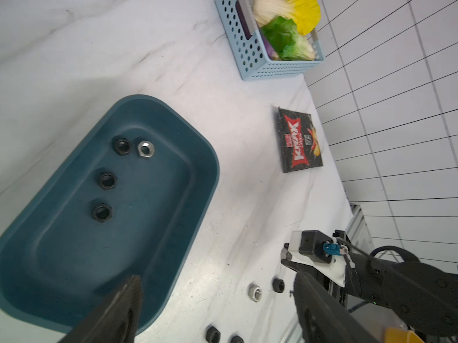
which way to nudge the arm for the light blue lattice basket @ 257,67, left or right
right
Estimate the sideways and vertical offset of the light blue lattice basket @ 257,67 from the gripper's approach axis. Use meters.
It's 0.097 meters right and 0.091 meters up.
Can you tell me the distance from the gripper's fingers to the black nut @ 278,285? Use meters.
Distance is 0.367 meters.
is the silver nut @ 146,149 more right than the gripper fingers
no
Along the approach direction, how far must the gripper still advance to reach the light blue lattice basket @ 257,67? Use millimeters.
Around 399 millimeters to go.
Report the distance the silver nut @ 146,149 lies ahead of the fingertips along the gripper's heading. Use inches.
8.5 inches from the fingertips.
